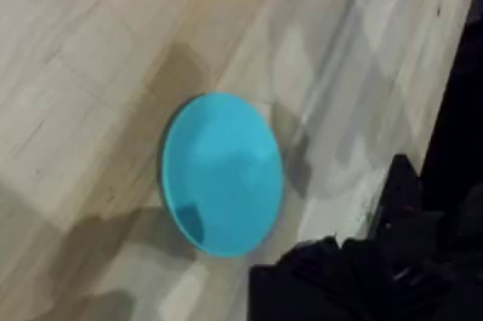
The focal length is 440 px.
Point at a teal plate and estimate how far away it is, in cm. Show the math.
Position in the image: (221, 161)
Edge pixels: (221, 93), (221, 256)
Span in the image = 256 - 93 = 163 px
Real span ~ 11.3 cm
Distance = focal length * real span / span in the image = 440 * 11.3 / 163 = 30.5 cm
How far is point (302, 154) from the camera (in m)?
0.387
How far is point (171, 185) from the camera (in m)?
0.278
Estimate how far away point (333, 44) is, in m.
0.423
